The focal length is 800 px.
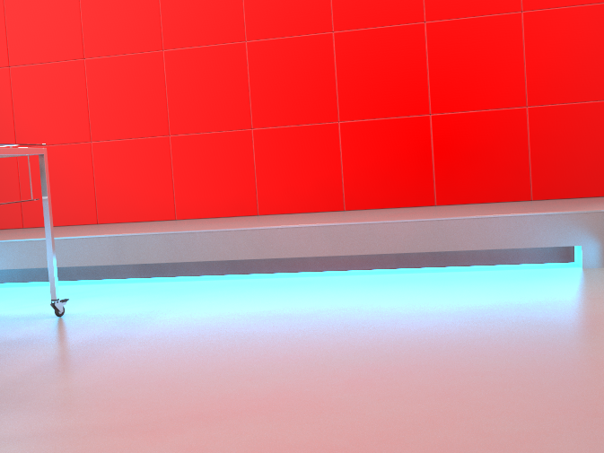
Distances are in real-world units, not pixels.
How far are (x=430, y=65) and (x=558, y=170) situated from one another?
2.88 ft

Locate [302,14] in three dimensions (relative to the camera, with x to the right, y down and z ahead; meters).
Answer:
(0.00, -1.19, 4.44)

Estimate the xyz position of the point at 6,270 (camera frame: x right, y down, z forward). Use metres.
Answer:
(-1.60, 0.24, 4.23)

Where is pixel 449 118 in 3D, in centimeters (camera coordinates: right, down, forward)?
(79, -58, 436)

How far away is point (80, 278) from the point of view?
164 inches

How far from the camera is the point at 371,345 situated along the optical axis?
237cm

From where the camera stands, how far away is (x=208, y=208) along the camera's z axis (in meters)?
4.63

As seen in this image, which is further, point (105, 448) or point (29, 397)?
point (29, 397)

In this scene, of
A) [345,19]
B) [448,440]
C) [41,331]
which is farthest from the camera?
[345,19]

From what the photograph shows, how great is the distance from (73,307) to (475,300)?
5.41ft

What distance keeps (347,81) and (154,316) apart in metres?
1.99

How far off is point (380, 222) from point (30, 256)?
5.82ft

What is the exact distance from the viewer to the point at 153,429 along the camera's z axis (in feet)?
5.65

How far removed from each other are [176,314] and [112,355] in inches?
24.8

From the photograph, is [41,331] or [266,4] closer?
[41,331]

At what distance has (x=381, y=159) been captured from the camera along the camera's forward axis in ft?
14.6

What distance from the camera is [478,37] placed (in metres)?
4.30

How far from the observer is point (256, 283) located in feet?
12.2

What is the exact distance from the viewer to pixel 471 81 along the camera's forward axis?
4325 mm

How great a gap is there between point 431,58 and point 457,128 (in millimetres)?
405

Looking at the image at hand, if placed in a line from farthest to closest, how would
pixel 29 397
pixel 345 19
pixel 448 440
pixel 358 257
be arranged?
pixel 345 19 > pixel 358 257 > pixel 29 397 > pixel 448 440

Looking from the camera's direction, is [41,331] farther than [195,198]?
No

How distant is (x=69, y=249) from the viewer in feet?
12.9
